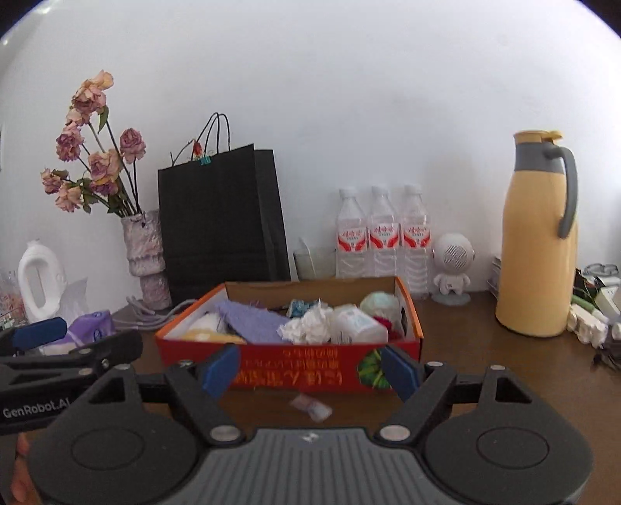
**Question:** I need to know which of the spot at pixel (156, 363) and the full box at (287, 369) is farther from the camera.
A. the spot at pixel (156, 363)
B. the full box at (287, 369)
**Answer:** A

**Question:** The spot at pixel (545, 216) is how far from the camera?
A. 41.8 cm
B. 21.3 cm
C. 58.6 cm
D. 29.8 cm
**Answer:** D

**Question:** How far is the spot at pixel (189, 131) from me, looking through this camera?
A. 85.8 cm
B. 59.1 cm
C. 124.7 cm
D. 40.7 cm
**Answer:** B

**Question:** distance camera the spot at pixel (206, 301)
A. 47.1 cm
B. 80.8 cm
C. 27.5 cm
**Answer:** A

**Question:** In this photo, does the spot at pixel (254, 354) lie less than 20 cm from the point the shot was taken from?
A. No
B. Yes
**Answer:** A

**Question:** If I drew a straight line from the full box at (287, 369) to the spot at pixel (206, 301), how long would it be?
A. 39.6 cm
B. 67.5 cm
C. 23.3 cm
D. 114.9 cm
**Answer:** C

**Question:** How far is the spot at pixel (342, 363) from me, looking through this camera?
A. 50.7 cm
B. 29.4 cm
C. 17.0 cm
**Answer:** B

